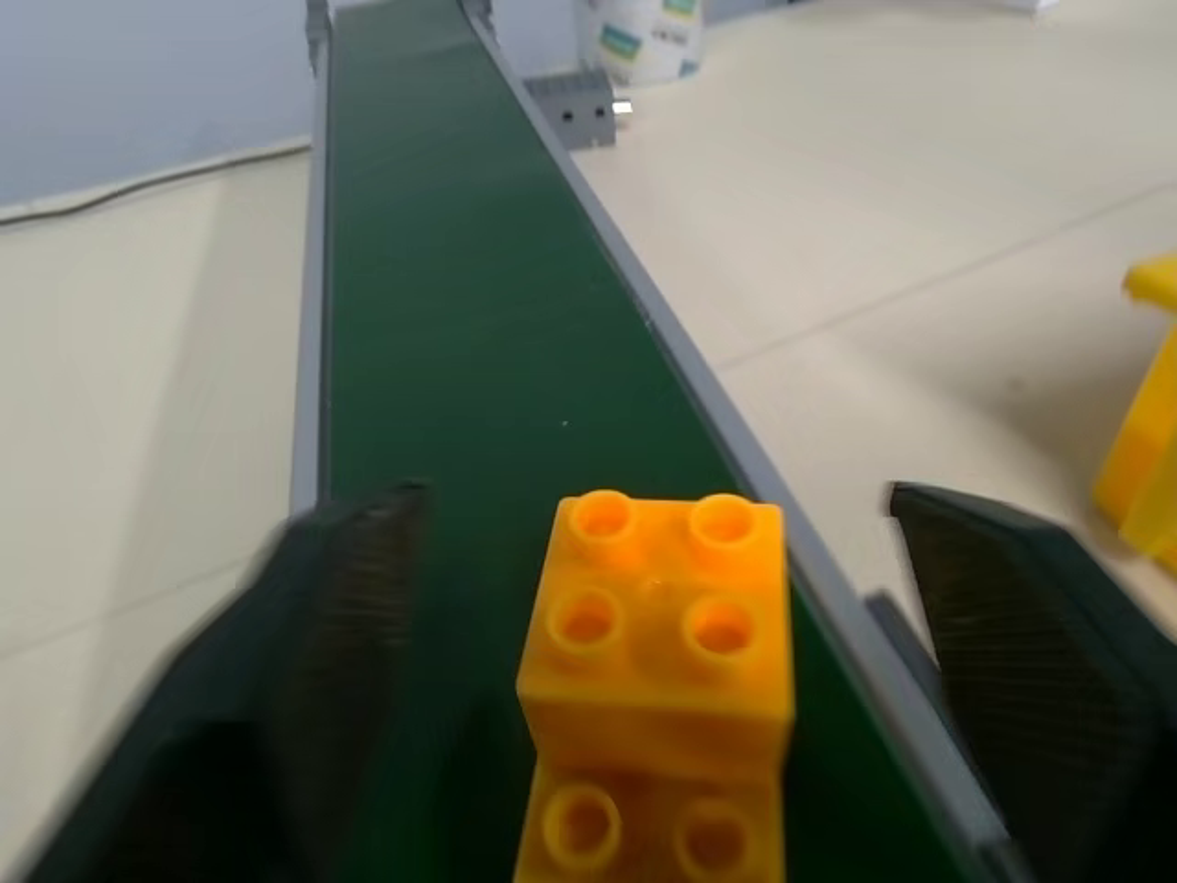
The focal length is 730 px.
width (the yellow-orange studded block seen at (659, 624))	3.0 centimeters
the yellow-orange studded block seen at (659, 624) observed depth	8.5 centimeters
